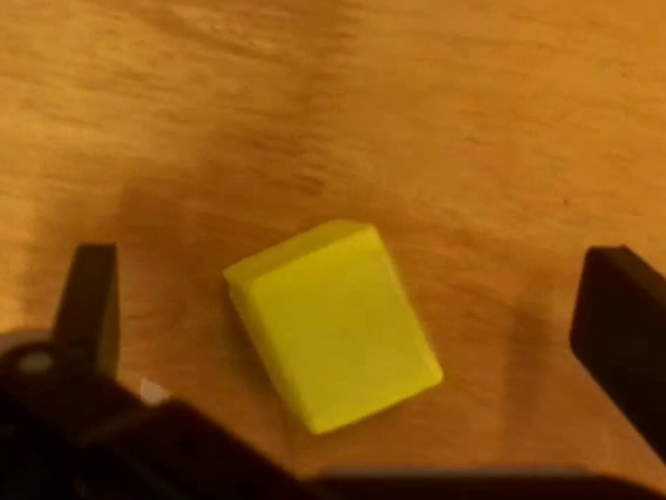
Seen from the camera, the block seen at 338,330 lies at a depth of 6.7 inches.
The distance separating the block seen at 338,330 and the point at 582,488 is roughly 3.0 inches.
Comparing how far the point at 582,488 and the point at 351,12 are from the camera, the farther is the point at 351,12.
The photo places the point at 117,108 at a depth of 7.1 inches.
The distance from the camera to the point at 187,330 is 7.4 inches.
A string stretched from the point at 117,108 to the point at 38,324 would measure 2.0 inches.
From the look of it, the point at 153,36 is 7.0 inches from the camera.
